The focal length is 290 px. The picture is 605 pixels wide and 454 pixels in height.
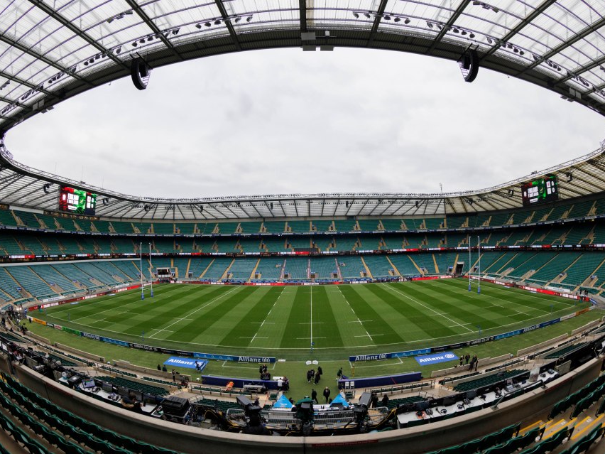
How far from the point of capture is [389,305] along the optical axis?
112 feet

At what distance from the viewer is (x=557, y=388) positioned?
840cm

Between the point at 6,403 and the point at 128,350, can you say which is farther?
the point at 128,350

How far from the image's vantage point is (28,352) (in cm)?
1451

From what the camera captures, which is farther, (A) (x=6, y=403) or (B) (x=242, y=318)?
(B) (x=242, y=318)

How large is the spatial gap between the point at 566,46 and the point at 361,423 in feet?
73.5

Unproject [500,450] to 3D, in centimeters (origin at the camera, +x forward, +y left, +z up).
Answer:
(624, -439, -494)

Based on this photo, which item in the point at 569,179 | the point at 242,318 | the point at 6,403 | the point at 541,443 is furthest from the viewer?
the point at 569,179

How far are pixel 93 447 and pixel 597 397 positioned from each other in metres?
13.6

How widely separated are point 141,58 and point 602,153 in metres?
43.6

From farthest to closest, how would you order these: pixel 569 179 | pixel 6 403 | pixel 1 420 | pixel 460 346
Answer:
pixel 569 179 → pixel 460 346 → pixel 6 403 → pixel 1 420

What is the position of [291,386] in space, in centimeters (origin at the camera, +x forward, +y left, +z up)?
(1731, 63, -962)

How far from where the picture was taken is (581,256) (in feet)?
144

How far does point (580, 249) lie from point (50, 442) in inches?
2509

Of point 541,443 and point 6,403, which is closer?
point 541,443

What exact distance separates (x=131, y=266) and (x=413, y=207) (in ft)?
211

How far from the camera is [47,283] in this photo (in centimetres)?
4450

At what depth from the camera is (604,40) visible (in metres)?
15.7

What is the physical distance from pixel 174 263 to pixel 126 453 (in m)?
64.5

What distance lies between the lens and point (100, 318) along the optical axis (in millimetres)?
32038

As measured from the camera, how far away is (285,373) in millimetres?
19104

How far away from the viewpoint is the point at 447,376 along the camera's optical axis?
17.4 m

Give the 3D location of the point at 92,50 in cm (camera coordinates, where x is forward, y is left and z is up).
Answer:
(1680, 1200, 1009)
